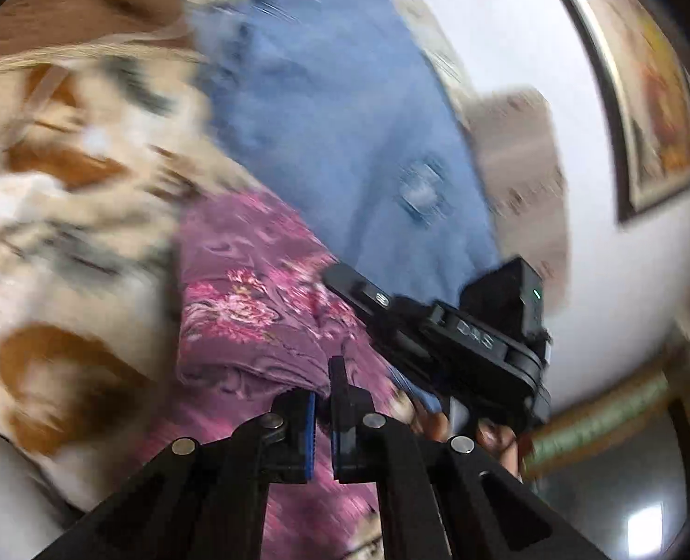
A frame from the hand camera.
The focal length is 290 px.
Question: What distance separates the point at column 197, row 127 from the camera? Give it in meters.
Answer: 0.295

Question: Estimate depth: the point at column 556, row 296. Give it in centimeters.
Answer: 83.7

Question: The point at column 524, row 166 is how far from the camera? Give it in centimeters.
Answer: 60.7

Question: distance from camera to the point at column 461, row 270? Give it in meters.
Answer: 0.669

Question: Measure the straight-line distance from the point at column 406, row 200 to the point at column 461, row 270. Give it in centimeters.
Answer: 24.1

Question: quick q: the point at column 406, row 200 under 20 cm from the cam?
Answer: nope

